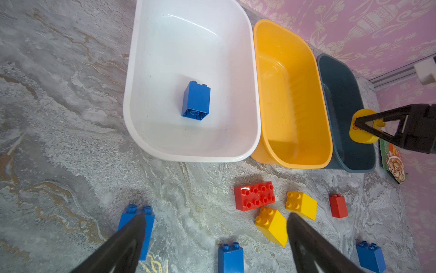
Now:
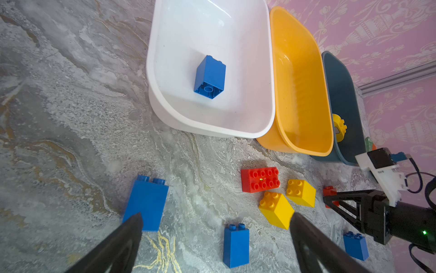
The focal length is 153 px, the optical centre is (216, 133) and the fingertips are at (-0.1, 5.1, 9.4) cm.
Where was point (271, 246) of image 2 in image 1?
[271, 263]
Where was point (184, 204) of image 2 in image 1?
[176, 227]
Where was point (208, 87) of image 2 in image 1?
[194, 111]
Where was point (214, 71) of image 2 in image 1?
[198, 96]
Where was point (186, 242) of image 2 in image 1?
[178, 264]
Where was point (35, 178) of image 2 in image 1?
[37, 216]
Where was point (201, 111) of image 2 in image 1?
[189, 134]
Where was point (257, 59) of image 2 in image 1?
[243, 76]
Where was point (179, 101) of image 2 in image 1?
[166, 128]
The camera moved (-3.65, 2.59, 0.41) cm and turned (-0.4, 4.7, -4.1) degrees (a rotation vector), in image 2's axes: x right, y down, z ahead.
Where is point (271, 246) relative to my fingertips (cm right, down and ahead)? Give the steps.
Match in image 1: (271, 263)
Lens distortion: small
Without the rotation = (271, 263) rotated by (0.4, -4.7, 4.1) degrees = (248, 261)
Shift in x = 248 - 271 = -23 px
Pixels from centre = 248 - 216 = 32 px
Depth = (focal length * move right - pixels from centre * move ahead) / shift = (153 * (-3.65) - 32 * 0.41) / (-23) = (-558.45 - 13.12) / (-23) = -571.57 / (-23) = 24.9 cm
Right of the camera: about 9.0 cm
Down from the camera: about 17.2 cm
From the fingertips = (right, down, depth) - fingertips = (9.0, 17.2, 24.9) - (-0.1, 5.1, 9.4) = (9.1, 12.1, 15.5) cm
If I closed now, would that point be between the fingertips? no
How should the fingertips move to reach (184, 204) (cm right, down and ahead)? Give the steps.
Match in image 1: (176, 227)
Lens distortion: small
Without the rotation = (176, 227) rotated by (0.4, -4.7, 4.1) degrees = (156, 224)
Shift in x = 156 - 184 = -28 px
Pixels from centre = 156 - 216 = -60 px
Depth = (focal length * move right - pixels from centre * move ahead) / shift = (153 * (-3.65) - (-60) * 0.41) / (-28) = (-558.45 - (-24.6)) / (-28) = -533.85 / (-28) = 19.1 cm
Right of the camera: about -3.9 cm
Down from the camera: about 8.2 cm
From the fingertips = (right, down, depth) - fingertips = (-3.9, 8.2, 19.1) - (-0.1, 5.1, 9.4) = (-3.8, 3.1, 9.7) cm
If I closed now, would that point be between the fingertips? no
